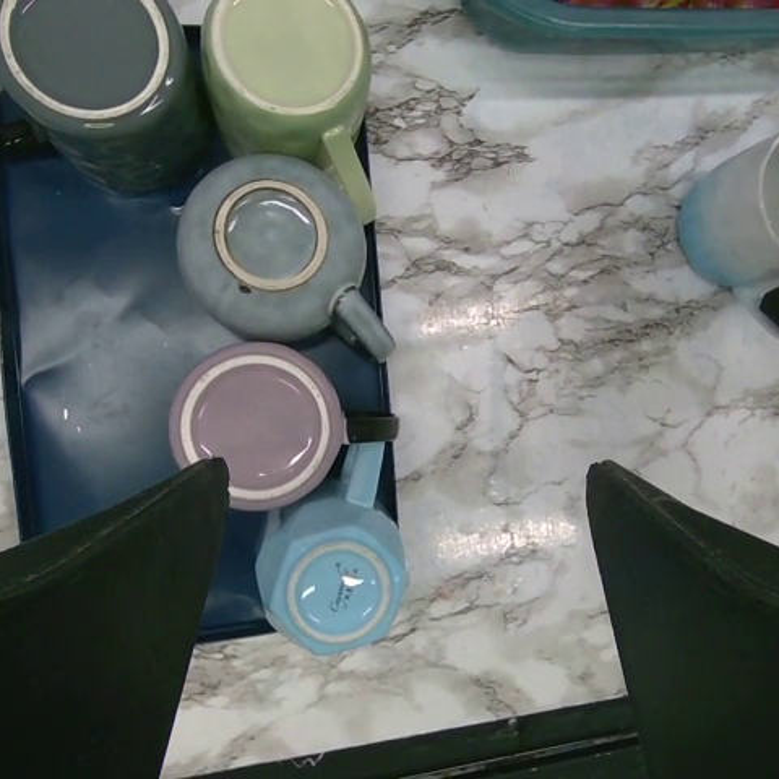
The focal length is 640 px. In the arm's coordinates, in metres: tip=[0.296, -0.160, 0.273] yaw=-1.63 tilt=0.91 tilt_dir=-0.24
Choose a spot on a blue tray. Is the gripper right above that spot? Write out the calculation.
Blue tray: pixel (101, 325)
Going straight down, the gripper lands at: (339, 440)
Error right in the image ≈ -0.131 m
Error up in the image ≈ 0.064 m
Image right, in the arm's axes = (cos(yaw), sin(yaw)) = (cos(-1.63), sin(-1.63)) = (-0.059, -0.998)
Image up, in the arm's axes = (-sin(yaw), cos(yaw)) = (0.998, -0.059)
Move = error right × image right + error up × image up = -0.131 × (-0.059, -0.998) + 0.064 × (0.998, -0.059) = (0.072, 0.127) m
Target = tip + move = (0.296, -0.160) + (0.072, 0.127) = (0.368, -0.033) m
Distance to move = √(0.072² + 0.127²) = 0.146 m
Lined up (within 0.02 m)? 0.146 ≥ 0.02, so no
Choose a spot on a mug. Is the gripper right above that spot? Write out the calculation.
Mug: pixel (286, 60)
Going straight down, the gripper lands at: (339, 440)
Error right in the image ≈ -0.027 m
Error up in the image ≈ 0.183 m
Image right, in the arm's axes = (cos(yaw), sin(yaw)) = (cos(-1.63), sin(-1.63)) = (-0.059, -0.998)
Image up, in the arm's axes = (-sin(yaw), cos(yaw)) = (0.998, -0.059)
Move = error right × image right + error up × image up = -0.027 × (-0.059, -0.998) + 0.183 × (0.998, -0.059) = (0.184, 0.016) m
Target = tip + move = (0.296, -0.160) + (0.184, 0.016) = (0.480, -0.144) m
Distance to move = √(0.184² + 0.016²) = 0.185 m
Lined up (within 0.02 m)? 0.185 ≥ 0.02, so no
